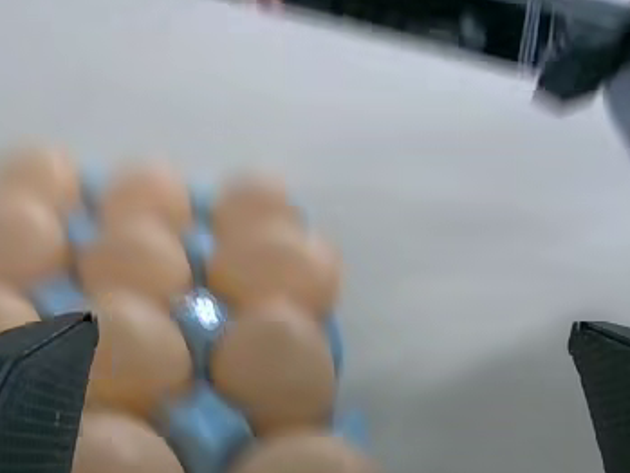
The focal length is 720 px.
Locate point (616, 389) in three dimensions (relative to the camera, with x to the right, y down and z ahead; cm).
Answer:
(3.9, 2.0, 9.1)

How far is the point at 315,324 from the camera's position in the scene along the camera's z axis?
23.0cm

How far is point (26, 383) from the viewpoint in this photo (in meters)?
0.07

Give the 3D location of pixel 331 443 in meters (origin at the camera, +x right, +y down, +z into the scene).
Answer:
(0.004, 0.055, 0.185)

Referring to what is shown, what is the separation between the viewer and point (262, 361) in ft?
0.69

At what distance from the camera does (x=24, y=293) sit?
0.726 feet

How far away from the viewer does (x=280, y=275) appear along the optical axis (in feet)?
0.81

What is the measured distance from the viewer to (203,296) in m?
0.24

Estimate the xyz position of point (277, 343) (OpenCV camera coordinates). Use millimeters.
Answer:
(-12, 33, 215)

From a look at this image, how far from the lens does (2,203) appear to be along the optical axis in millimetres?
241

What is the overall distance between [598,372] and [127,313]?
0.14 metres

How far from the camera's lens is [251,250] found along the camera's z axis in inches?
9.97

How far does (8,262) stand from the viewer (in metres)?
0.22

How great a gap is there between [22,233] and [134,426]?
9.1cm
